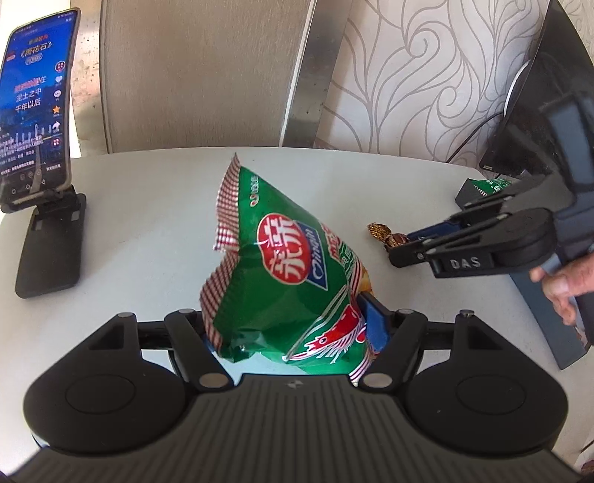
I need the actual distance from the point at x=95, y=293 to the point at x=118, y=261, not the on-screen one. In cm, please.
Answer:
about 3cm
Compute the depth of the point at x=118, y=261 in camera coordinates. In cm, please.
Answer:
about 18cm
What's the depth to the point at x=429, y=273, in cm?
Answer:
about 25cm
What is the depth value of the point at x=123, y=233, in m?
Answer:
about 0.20m
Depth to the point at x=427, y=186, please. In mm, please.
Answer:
about 379mm
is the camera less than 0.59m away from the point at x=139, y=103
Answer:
yep
